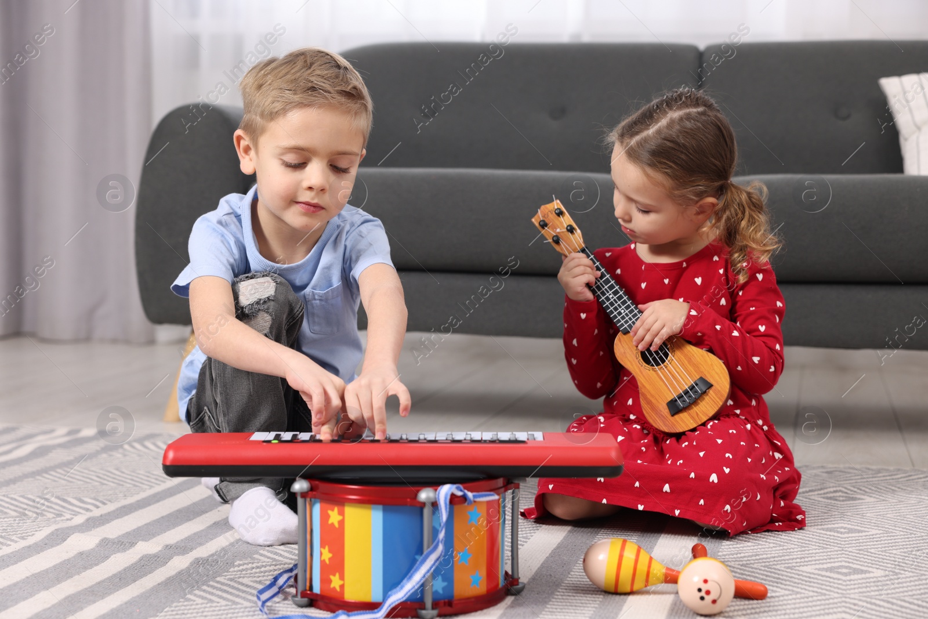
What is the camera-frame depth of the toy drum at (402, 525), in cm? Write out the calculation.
Opposite edges: (298, 548), (518, 546)
True size across the line of sight ≈ 22.0 cm
Apparent size = √((518 - 298)² + (548 - 546)²) = 220 px
Focal length ≈ 2470 px
Distance from the camera = focal length · true size / apparent size = 2470 · 22.0 / 220 = 247.0 cm
